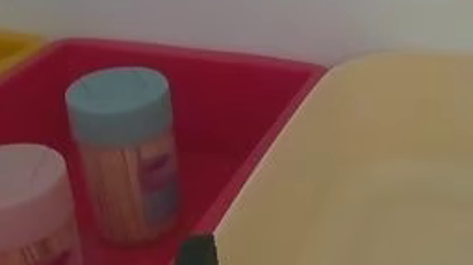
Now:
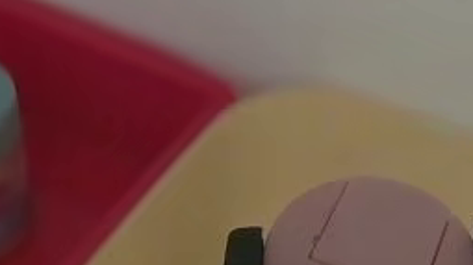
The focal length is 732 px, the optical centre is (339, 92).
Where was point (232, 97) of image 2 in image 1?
[324, 71]
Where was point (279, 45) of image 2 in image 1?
[350, 29]
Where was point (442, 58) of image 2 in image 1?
out of view
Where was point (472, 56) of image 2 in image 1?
out of view
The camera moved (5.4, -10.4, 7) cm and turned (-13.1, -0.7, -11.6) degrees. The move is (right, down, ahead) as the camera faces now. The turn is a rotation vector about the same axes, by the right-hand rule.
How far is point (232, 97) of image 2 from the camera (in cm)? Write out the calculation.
Same point in image 1: (324, 71)
Lens distortion: small
Without the rotation = (324, 71) rotated by (13.1, 0.7, 11.6) degrees = (355, -101)
Disparity in y = -101 − 97 = -198 px
Pixels from centre = -101 − 92 = -193 px
Depth = (focal length × move down − pixels from centre × move ahead) / disparity = (732 × (-10.4) − (-193) × 7) / (-198) = (-7612.8 − (-1351)) / (-198) = -6261.8 / (-198) = 31.6 cm
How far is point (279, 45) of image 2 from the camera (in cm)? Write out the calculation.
Same point in image 1: (350, 29)
Lens distortion: small
Without the rotation = (350, 29) rotated by (13.1, 0.7, 11.6) degrees = (390, -140)
Disparity in y = -140 − 45 = -185 px
Pixels from centre = -140 − 92 = -232 px
Depth = (focal length × move down − pixels from centre × move ahead) / disparity = (732 × (-10.4) − (-232) × 7) / (-185) = (-7612.8 − (-1624)) / (-185) = -5988.8 / (-185) = 32.4 cm
